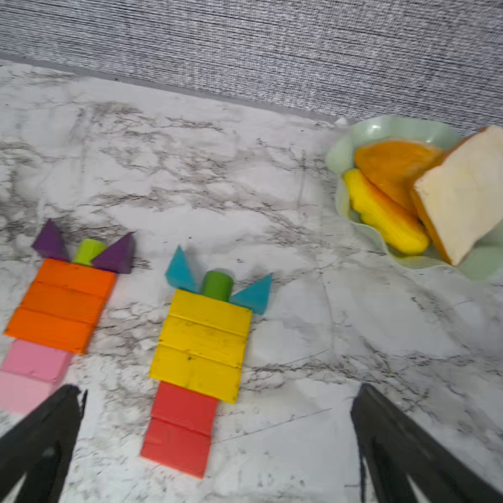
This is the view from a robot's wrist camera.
(1) Where does the yellow bars seen at (203, 343) sit, left or right, with respect to the gripper?
Solution: left
(2) Is the tool tip left of the lime stub seen at (87, 252)? True or false?
Solution: false
(3) Am I closer to the food plate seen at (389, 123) or to the green stub seen at (216, 283)?
Solution: the green stub
(4) The orange bars seen at (64, 304) within 20 cm of the fingers' ends? True or false?
Solution: false
